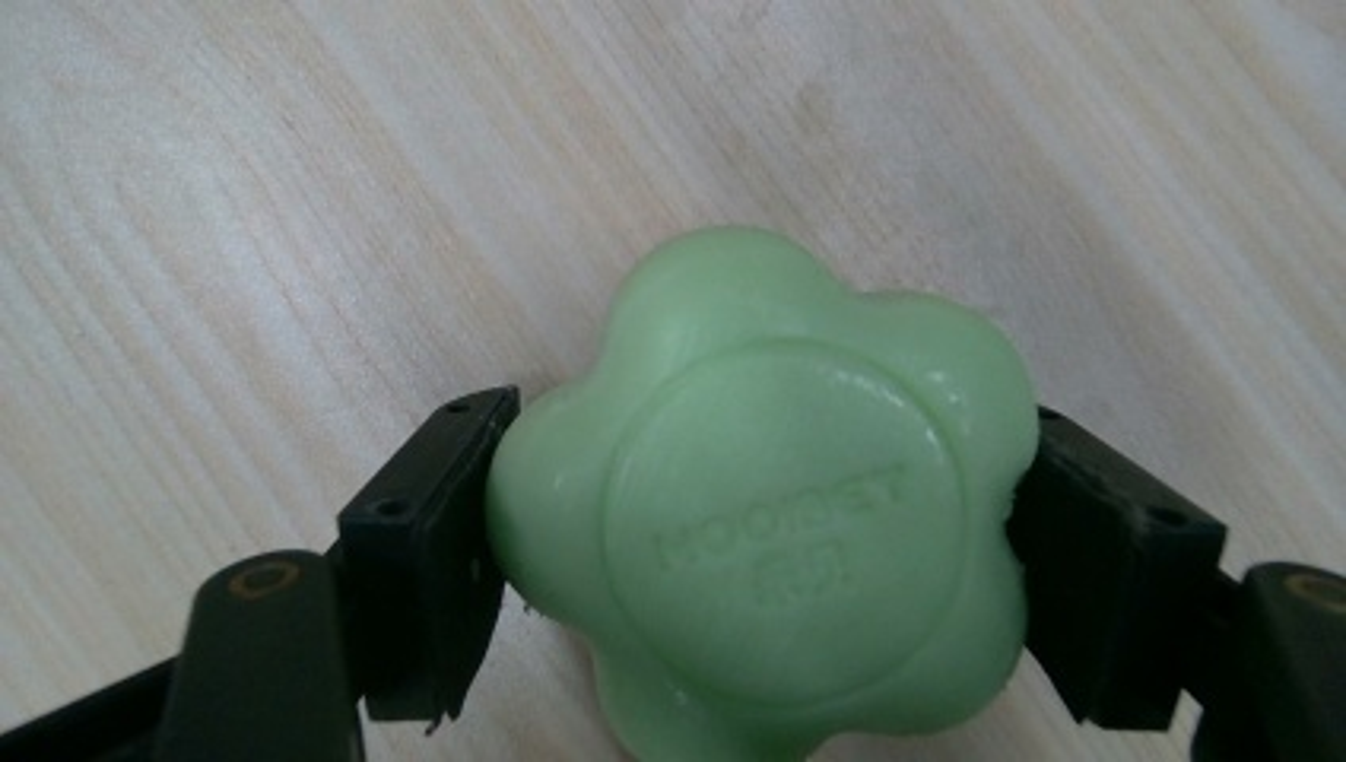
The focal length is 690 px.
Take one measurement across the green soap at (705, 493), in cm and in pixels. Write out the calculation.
Real size ~ 5.7 cm
Edges: (490, 493), (1011, 493)
Size in the image = 1011 - 490 = 521 px
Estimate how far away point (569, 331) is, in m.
0.106
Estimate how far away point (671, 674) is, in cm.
7.2
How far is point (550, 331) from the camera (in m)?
0.106
